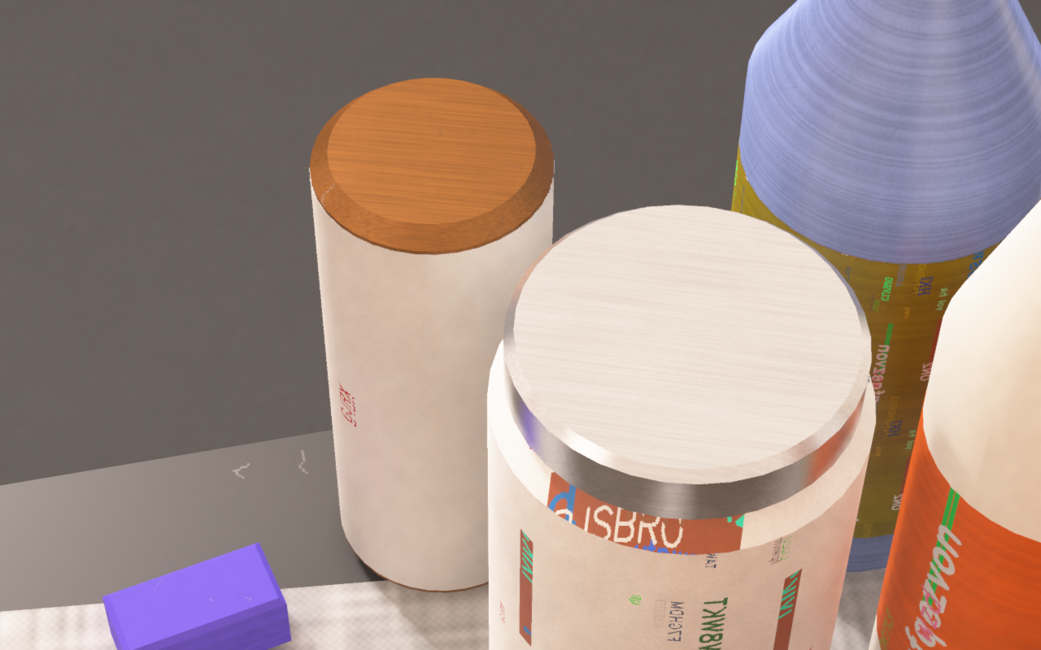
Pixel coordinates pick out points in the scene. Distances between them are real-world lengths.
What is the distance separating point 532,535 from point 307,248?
41.50 inches

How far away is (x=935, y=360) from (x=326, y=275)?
5.36 inches

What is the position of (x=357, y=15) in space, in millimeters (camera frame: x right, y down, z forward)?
(-118, -224, 1636)

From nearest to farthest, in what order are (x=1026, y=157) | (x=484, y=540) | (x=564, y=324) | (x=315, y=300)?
1. (x=564, y=324)
2. (x=1026, y=157)
3. (x=484, y=540)
4. (x=315, y=300)

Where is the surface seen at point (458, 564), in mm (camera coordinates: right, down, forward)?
(-15, 59, 558)

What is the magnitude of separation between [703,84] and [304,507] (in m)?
1.040

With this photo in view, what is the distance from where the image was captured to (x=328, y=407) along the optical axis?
139.6 cm

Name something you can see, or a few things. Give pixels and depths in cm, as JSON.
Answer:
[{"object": "can", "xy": [422, 310], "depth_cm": 48.6}, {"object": "block", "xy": [203, 608], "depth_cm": 54.5}]

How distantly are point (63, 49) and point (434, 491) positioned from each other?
114.1 cm

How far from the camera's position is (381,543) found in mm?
559

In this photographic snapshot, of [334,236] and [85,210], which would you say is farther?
[85,210]

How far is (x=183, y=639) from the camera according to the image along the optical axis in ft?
1.775

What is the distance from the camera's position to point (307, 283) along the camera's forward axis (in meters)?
1.463

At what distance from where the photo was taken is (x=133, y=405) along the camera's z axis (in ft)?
4.581

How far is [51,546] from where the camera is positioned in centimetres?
58.1

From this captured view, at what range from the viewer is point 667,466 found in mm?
413

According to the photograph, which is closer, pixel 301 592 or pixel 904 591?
pixel 904 591

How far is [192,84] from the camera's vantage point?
1.587 metres
